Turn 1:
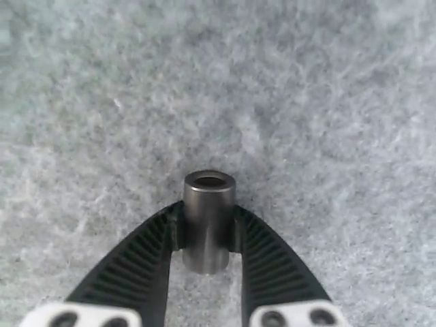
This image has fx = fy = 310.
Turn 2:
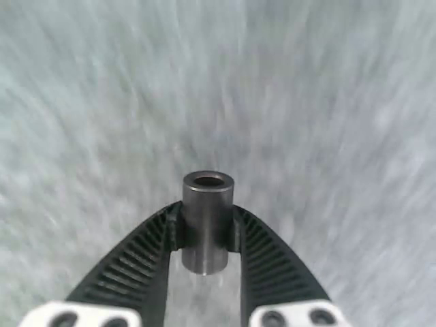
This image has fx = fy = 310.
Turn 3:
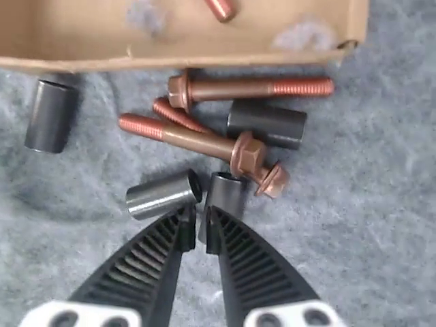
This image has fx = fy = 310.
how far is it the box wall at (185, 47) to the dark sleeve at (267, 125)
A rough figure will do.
2 in.
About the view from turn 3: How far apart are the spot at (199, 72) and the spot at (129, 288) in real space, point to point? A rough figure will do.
4 in.
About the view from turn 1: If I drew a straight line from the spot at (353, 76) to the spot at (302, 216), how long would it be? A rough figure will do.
2 in.
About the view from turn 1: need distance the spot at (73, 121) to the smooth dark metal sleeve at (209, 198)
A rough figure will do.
2 in.
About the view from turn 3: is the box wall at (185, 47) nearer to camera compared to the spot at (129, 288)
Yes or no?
No.
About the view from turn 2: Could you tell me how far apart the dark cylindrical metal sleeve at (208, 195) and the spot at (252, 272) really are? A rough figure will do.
1 in.
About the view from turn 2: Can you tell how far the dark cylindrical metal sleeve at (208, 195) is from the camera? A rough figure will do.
4 in.
